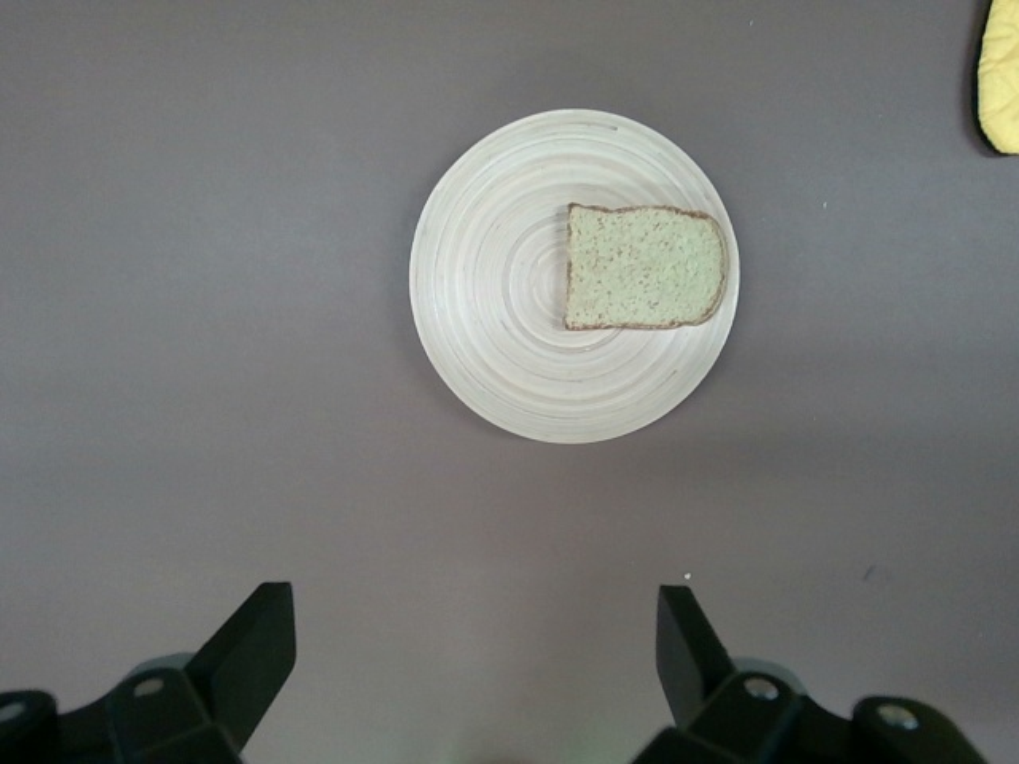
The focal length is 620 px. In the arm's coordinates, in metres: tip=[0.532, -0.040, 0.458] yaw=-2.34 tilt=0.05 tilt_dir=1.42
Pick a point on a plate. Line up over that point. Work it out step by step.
Plate: at (550, 382)
Spot straight below the gripper: (523, 398)
Error right in the image ≈ 0.026 m
Error up in the image ≈ 0.014 m
Image right, in the arm's axes = (cos(yaw), sin(yaw)) = (cos(-2.34), sin(-2.34)) = (-0.696, -0.718)
Image up, in the arm's axes = (-sin(yaw), cos(yaw)) = (0.718, -0.696)
Move = error right × image right + error up × image up = 0.026 × (-0.696, -0.718) + 0.014 × (0.718, -0.696) = (-0.008, -0.028) m
Goal = tip + move = (0.532, -0.040) + (-0.008, -0.028) = (0.524, -0.068) m
Length of the move = √((-0.008)² + (-0.028)²) = 0.029 m
Lined up already (within 0.02 m)? 0.029 ≥ 0.02, so no
